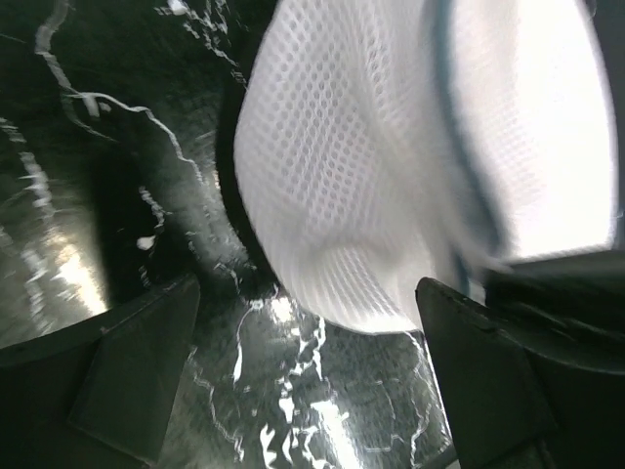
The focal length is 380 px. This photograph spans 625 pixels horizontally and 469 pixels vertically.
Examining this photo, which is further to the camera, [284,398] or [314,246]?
[284,398]

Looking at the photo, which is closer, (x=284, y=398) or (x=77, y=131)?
(x=77, y=131)

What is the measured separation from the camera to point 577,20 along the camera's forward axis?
22.0 cm

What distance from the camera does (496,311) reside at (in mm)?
113

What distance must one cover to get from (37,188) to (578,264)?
0.18 m

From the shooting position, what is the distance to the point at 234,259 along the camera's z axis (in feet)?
0.58

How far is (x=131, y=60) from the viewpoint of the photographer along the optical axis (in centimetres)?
14.8

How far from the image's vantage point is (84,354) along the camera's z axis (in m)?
0.08

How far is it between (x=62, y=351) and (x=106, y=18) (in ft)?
0.42

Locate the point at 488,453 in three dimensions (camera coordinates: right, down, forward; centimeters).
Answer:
(4.2, 5.2, 9.1)

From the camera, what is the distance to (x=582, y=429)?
0.06 metres

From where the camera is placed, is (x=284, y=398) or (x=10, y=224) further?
(x=284, y=398)

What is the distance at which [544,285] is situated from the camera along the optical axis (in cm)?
10.0

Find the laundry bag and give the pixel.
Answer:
[371, 176]

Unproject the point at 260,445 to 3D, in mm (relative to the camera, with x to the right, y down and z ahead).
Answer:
(-28, 107, 196)

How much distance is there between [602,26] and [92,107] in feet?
0.96

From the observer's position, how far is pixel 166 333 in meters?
0.12

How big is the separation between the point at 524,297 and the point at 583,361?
0.04 m
